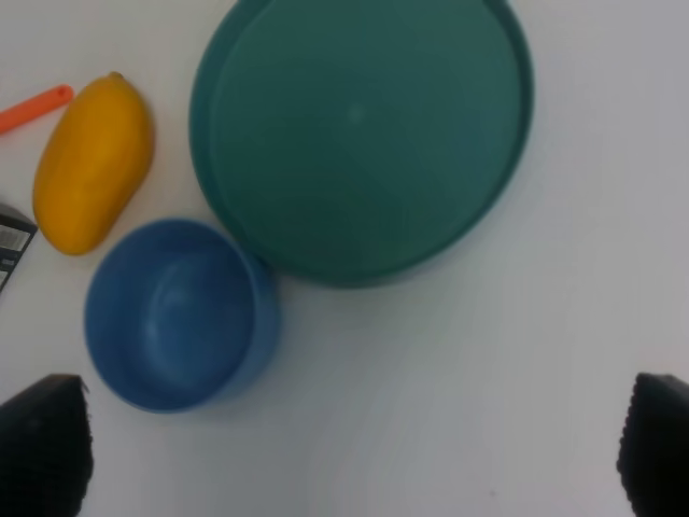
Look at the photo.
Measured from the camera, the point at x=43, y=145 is 49.8cm away.
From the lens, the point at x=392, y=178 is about 42.3cm away.
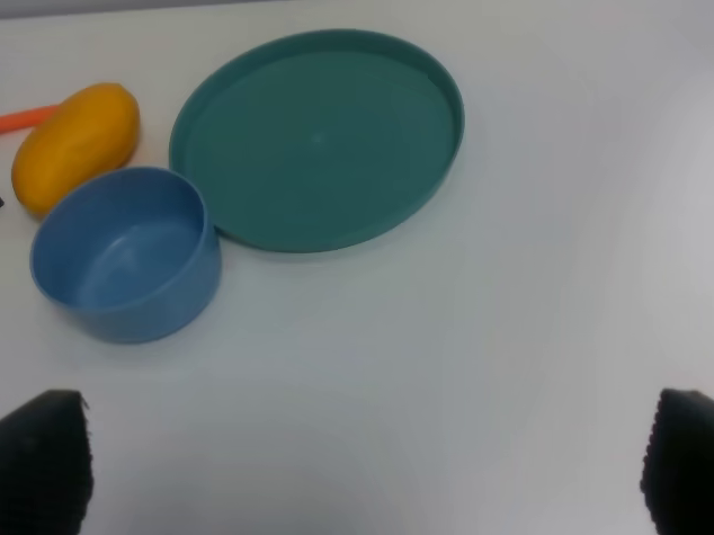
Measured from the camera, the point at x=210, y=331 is 45.3cm away.
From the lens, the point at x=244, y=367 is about 43.4cm away.
